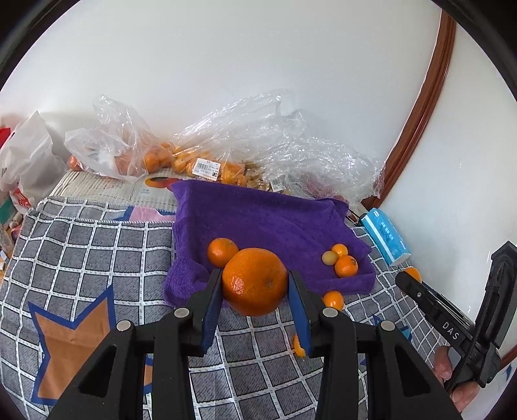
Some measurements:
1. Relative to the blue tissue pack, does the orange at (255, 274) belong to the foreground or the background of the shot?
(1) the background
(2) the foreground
2
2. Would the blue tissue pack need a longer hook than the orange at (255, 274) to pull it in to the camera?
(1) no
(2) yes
2
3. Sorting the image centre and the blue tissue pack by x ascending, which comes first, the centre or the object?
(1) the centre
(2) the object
1
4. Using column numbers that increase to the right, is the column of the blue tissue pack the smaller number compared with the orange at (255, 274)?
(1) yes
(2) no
2
